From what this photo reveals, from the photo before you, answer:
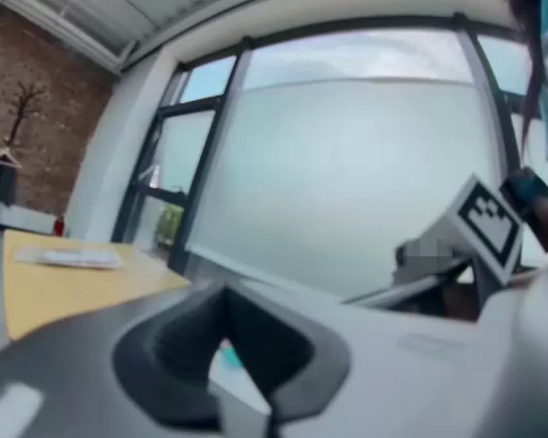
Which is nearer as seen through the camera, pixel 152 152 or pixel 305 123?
pixel 305 123

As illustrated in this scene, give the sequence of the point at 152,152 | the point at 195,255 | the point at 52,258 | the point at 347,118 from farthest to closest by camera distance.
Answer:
the point at 152,152
the point at 195,255
the point at 347,118
the point at 52,258

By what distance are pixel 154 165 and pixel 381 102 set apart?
200.2 cm

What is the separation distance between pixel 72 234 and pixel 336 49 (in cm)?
306.5

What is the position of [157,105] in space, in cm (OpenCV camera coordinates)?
(-119.6, -120.2, 161.4)

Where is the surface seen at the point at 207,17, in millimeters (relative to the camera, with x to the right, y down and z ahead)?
(-504, -1851, 1176)

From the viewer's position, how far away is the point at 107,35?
132.9 cm

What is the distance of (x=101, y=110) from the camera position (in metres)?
1.78

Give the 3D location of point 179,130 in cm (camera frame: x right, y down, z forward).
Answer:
(-89.2, -86.0, 162.8)

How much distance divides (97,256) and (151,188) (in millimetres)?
1133

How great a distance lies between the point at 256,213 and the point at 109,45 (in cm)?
327.5

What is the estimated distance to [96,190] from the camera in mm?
1375

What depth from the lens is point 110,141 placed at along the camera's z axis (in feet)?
4.75

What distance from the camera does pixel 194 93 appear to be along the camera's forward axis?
165.9 centimetres

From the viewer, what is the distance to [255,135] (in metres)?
1.27

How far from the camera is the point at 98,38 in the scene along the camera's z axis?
1.32m

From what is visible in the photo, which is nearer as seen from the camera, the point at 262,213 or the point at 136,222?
the point at 262,213

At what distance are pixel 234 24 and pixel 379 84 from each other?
1315mm

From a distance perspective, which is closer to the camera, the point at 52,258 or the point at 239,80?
the point at 52,258

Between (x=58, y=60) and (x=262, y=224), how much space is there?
3.18m

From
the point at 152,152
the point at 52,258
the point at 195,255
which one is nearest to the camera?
the point at 52,258

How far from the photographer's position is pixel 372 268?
3.154 ft

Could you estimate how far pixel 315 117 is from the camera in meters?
1.14
